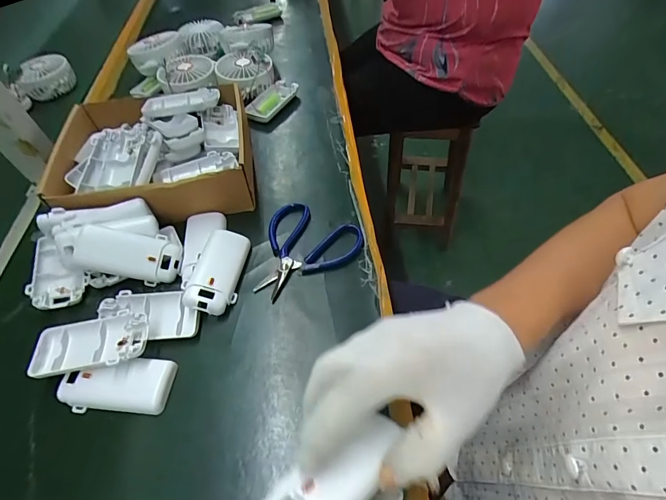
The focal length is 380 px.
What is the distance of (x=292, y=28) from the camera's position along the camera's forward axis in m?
0.717

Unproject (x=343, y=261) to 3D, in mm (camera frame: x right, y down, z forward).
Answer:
(11, 12, 398)

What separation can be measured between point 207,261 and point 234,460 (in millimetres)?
184

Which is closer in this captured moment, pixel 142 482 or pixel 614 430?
pixel 614 430

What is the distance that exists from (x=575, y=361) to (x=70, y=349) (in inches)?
15.46

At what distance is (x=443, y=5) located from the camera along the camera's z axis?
762 mm

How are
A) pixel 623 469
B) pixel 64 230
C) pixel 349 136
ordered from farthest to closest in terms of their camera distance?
1. pixel 349 136
2. pixel 64 230
3. pixel 623 469

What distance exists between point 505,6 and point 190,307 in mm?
730

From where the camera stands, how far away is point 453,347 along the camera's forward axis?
231 millimetres

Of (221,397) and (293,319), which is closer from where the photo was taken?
(221,397)

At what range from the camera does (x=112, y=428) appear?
1.044 ft

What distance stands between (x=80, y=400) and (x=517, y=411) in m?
0.355

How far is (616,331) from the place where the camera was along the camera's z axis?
20.9cm

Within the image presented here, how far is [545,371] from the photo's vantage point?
0.262 metres

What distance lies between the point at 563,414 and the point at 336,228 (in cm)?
26.7

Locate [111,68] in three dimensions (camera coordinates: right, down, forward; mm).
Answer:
(-397, -326, 685)

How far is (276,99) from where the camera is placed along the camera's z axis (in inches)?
22.71

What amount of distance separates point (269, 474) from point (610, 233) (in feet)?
1.100

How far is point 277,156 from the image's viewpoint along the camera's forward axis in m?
0.498

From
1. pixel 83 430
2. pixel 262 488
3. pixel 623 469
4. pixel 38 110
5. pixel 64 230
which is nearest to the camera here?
pixel 623 469

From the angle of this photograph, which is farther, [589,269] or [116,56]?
[116,56]

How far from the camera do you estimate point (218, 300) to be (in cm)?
36.3

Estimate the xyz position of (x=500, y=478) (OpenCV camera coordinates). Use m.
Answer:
(0.134, 0.182, 0.306)
